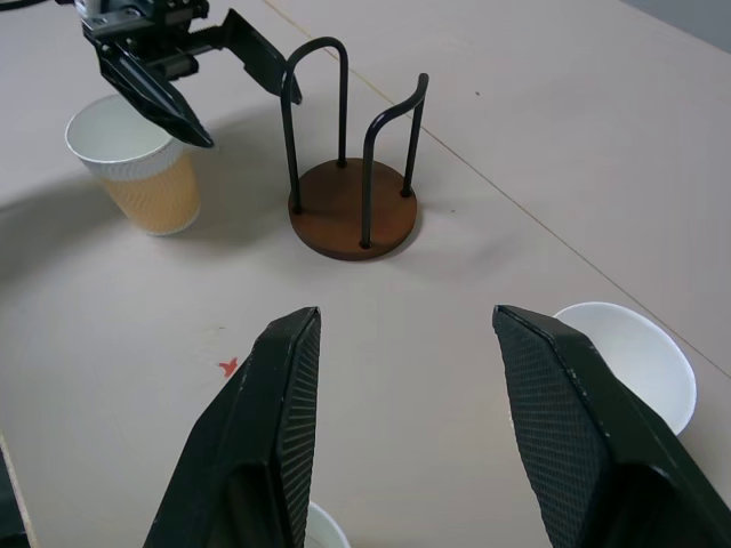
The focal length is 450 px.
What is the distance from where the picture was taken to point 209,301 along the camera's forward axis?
1.066 ft

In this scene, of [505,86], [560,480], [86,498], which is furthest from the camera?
[505,86]

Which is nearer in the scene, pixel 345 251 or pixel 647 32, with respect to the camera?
pixel 345 251

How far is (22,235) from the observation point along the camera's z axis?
0.354 meters

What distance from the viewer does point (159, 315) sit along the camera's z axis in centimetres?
31.8

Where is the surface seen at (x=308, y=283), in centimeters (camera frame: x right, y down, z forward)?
(-3.8, 0.7, 33.8)

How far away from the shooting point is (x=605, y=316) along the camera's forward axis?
0.247 m

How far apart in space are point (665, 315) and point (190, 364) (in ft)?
1.128

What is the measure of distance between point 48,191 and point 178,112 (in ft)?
0.734

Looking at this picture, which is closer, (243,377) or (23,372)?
(243,377)

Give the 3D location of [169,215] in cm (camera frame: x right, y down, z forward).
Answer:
(-14.4, -4.5, 34.2)

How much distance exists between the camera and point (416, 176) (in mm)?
403

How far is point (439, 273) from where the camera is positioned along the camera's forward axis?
348mm

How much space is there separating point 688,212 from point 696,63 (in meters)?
0.261

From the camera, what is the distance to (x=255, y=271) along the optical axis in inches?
13.44

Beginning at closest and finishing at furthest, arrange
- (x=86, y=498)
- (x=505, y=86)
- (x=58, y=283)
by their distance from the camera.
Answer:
(x=86, y=498) → (x=58, y=283) → (x=505, y=86)

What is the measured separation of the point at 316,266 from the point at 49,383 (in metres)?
0.193

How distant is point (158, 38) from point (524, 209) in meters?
0.300

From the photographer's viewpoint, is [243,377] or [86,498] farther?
[86,498]

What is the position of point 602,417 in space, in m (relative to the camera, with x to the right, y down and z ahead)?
(0.034, 0.020, 0.063)

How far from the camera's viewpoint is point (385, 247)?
0.350 m

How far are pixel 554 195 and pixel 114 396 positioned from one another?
1.233ft

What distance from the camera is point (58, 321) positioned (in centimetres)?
31.4
